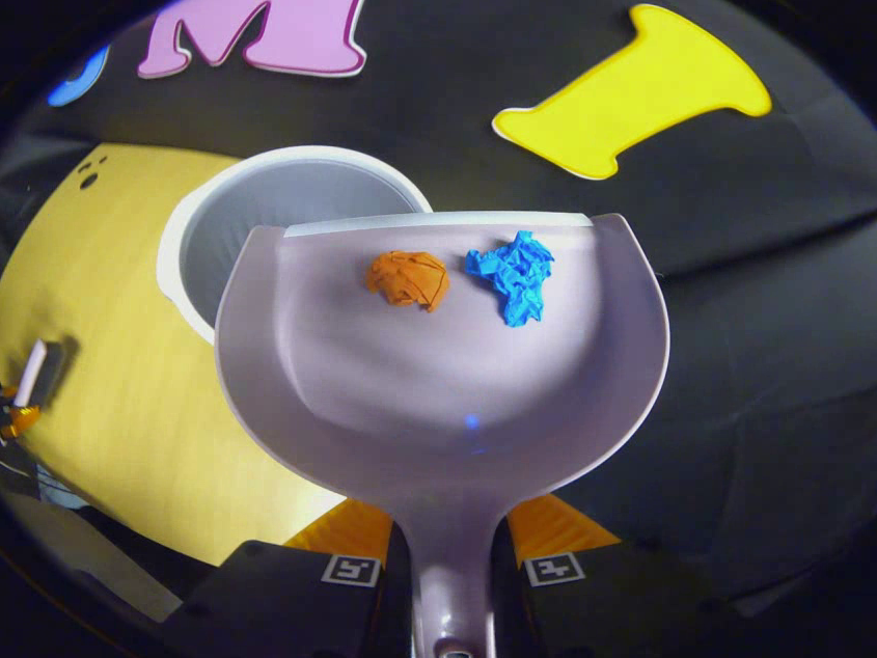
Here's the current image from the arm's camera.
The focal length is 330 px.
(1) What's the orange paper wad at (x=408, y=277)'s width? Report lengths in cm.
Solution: I'd say 4.2 cm.
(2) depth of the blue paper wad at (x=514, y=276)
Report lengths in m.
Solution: I'd estimate 0.157 m.
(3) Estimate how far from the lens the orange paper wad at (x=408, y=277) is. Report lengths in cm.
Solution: 15.8 cm, roughly.
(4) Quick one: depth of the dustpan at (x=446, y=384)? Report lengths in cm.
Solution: Depth: 16.1 cm.
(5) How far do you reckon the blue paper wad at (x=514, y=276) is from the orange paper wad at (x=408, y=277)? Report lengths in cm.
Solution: It's about 5.1 cm.
